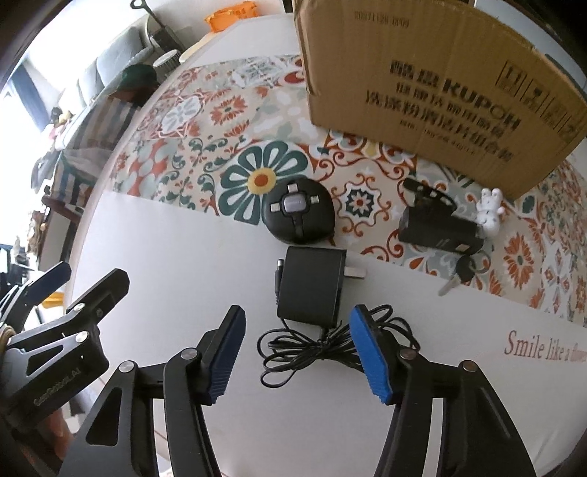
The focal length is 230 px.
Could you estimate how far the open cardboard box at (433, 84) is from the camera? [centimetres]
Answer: 10.0 centimetres
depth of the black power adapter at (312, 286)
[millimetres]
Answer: 145 millimetres
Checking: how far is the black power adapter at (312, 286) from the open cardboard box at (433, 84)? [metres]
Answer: 0.165 metres
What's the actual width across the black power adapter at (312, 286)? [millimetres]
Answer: 42 millimetres
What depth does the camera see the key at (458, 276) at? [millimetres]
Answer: 153 millimetres
